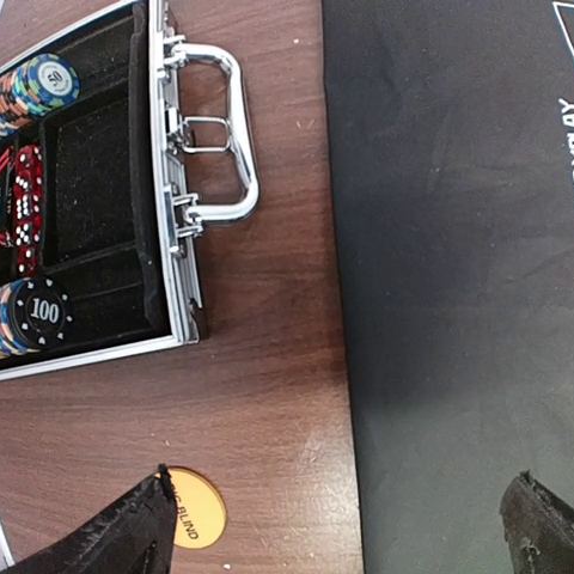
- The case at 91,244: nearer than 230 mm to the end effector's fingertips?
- Yes
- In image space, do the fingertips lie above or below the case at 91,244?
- Below
